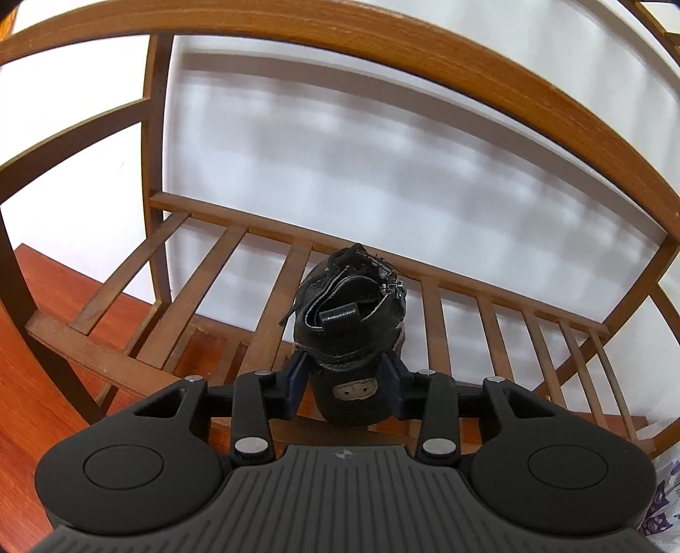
Does the spot at (567, 286) or the spot at (106, 390) sit farther from the camera?
the spot at (567, 286)
How far is the spot at (242, 185) from me, looking through this camera, in metres?
about 0.340 m
How far away from the viewer does the spot at (233, 341) sit, in metres?
about 0.438 m
